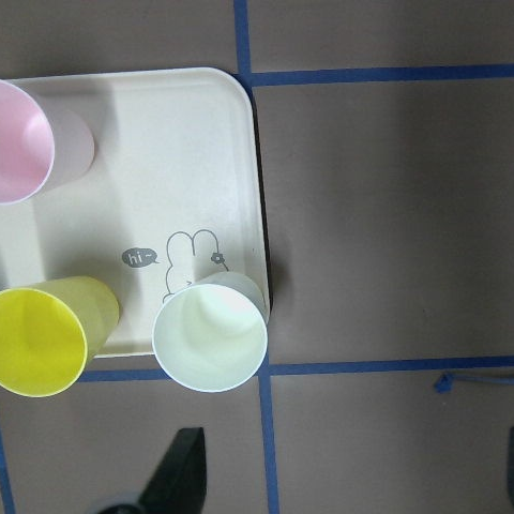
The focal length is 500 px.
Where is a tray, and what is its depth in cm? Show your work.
Position in the image: (162, 214)
Edges: (110, 74), (127, 354)
Size in the image = sqrt((127 - 110)^2 + (354 - 74)^2) = 281 px
Real size ≈ 22.5 cm
Distance from the camera = focal length * real size / size in the image = 500 * 22.5 / 281 = 40.0 cm
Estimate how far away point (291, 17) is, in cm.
36.9
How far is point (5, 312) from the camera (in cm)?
34.4
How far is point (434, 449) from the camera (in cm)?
44.5
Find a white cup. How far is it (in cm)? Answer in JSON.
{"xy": [209, 343], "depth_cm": 39.8}
